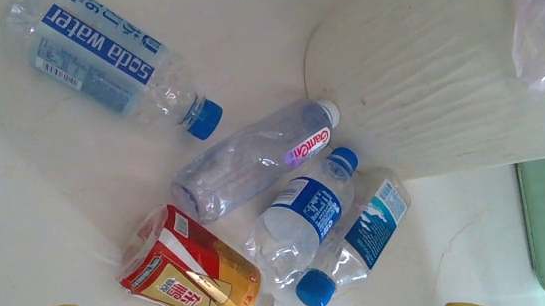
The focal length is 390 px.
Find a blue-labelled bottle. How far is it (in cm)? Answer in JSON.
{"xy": [71, 38], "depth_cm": 25.8}
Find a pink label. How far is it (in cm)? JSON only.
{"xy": [307, 148], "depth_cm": 34.8}
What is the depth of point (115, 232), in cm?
30.1
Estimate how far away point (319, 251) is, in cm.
35.4
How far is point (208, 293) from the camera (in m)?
0.268
